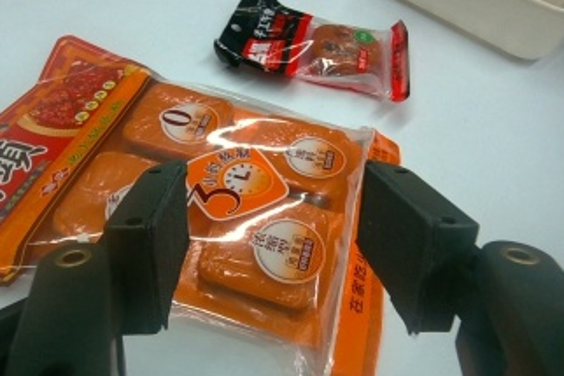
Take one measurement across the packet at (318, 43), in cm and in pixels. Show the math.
Physical span ≈ 15.1 cm
Endpoints: (227, 23), (407, 63)
Apparent span = √((407 − 227)² + (63 − 23)²) = 184 px
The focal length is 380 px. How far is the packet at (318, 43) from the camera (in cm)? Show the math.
Distance from the camera = focal length × physical span ÷ apparent span = 380 × 15.1 ÷ 184 = 31.2 cm
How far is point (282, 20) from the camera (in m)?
0.339
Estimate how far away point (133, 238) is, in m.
0.076
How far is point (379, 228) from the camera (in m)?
0.099
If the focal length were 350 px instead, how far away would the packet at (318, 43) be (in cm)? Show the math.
Distance from the camera = focal length × physical span ÷ apparent span = 350 × 15.1 ÷ 184 = 28.7 cm
